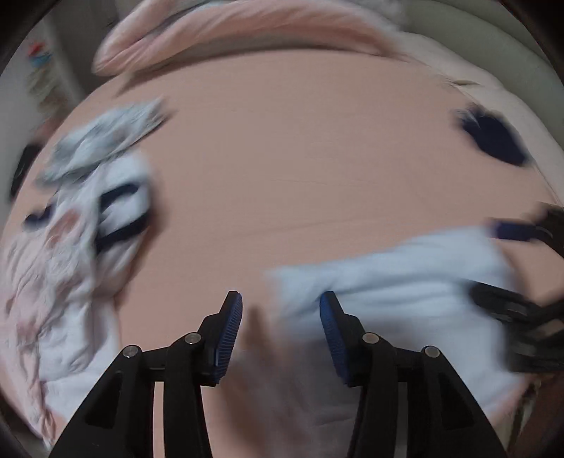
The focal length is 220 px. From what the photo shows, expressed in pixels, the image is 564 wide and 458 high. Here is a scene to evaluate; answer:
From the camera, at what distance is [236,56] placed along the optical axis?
0.431m

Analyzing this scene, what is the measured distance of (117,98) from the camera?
0.426 m

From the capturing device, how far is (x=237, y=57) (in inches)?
16.80

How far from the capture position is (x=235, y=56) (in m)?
0.434
